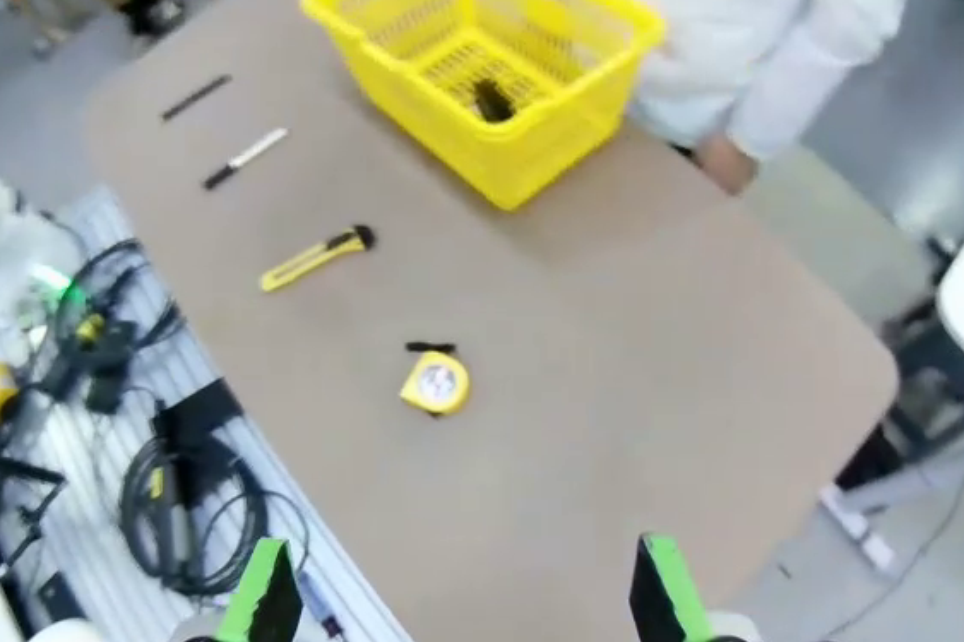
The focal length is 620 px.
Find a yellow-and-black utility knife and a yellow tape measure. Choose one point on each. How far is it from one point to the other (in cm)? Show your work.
Yellow-and-black utility knife: pixel (315, 255), depth ≈ 70.5 cm
Yellow tape measure: pixel (434, 382), depth ≈ 62.2 cm
Difference in the image plane ≈ 20.2 cm
Depth difference = 70.5 - 62.2 = 8.3 cm
Straight-line distance = √(difference in the image plane² + depth difference²) = √(20.2² + 8.3²) = 21.8 cm
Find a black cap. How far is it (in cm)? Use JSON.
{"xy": [245, 158], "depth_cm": 78.1}
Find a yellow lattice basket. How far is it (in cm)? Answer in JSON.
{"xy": [487, 57], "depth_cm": 79.0}
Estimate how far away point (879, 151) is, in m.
1.755
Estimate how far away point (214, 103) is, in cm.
83.4
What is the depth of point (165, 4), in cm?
222.2
